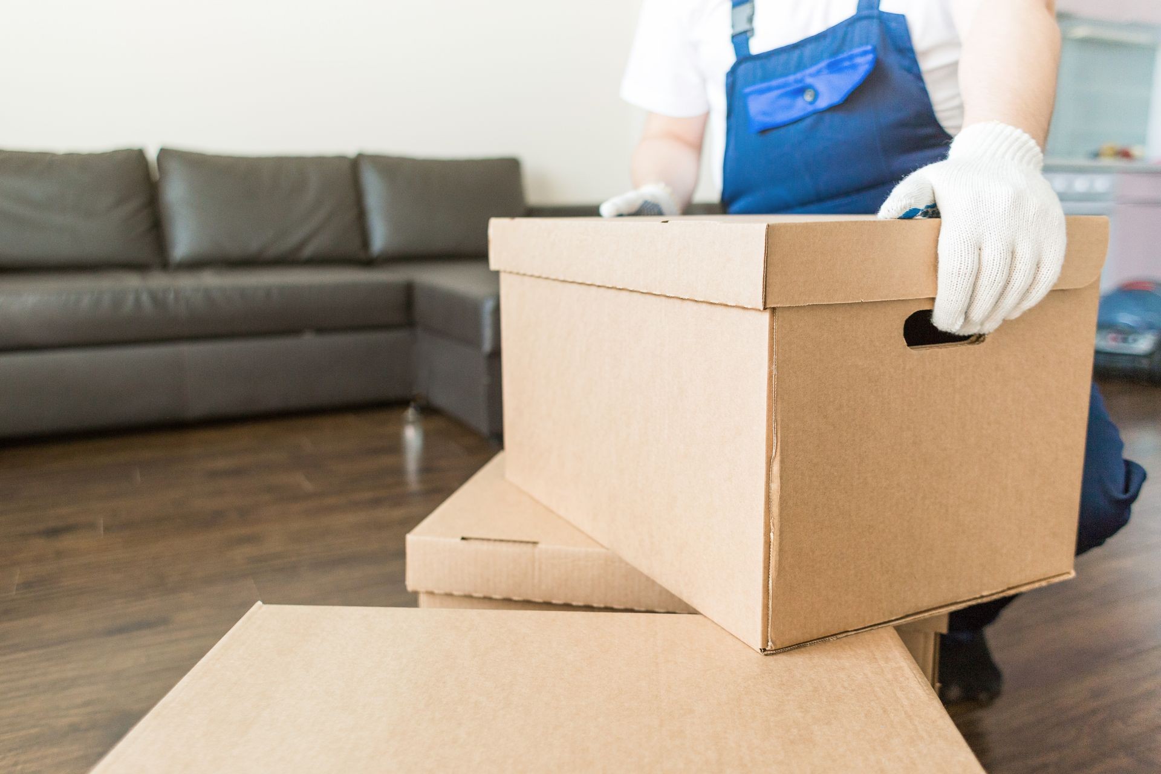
how far away is the box lid at (754, 257) from the cardboard box at (792, 415) Answer: 124 millimetres
how far away is the box handle cutout at (931, 333) from the white knitted glove at (986, 228) Answer: 279 millimetres
how far away is pixel (657, 146) from pixel (736, 254) Answer: 812 millimetres
how far away is pixel (768, 318) from pixel (418, 660) Answer: 368 millimetres
